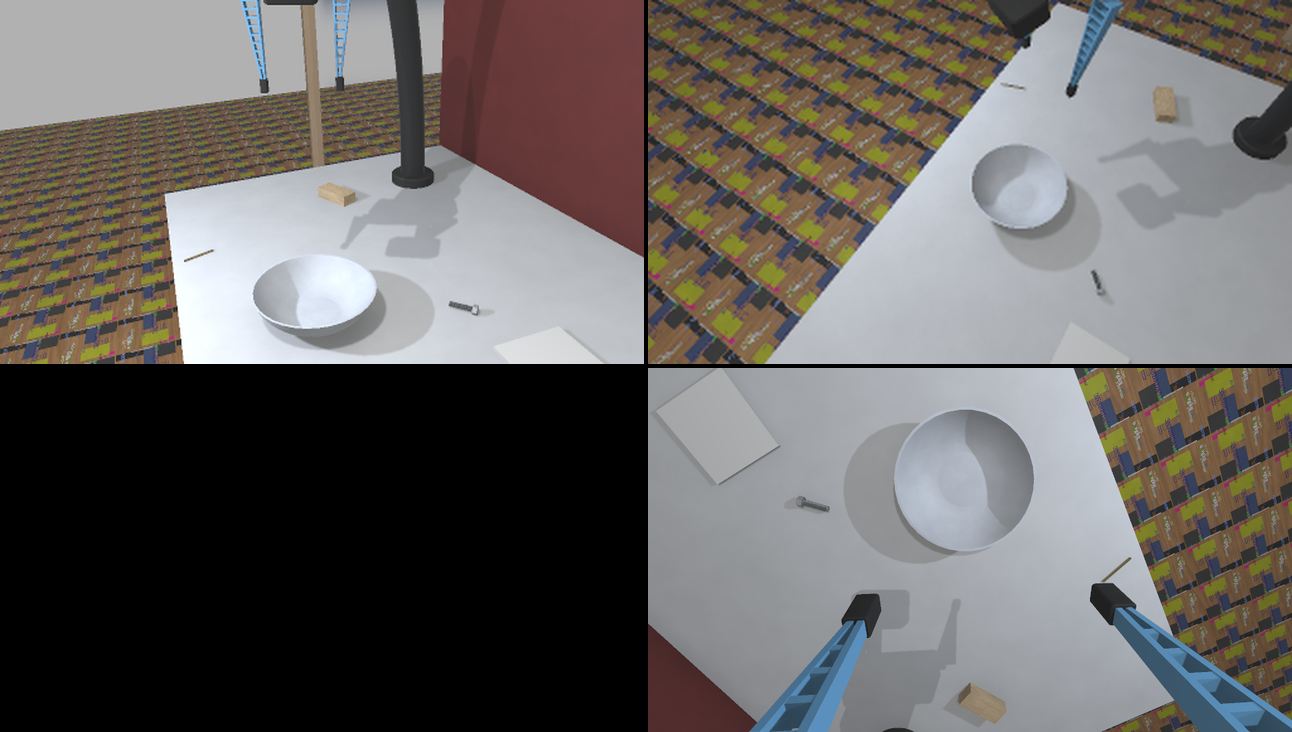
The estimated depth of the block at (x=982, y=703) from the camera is 19.8 in.
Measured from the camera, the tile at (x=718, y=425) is 14.1 in away.
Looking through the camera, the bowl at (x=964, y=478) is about 15.6 in away.
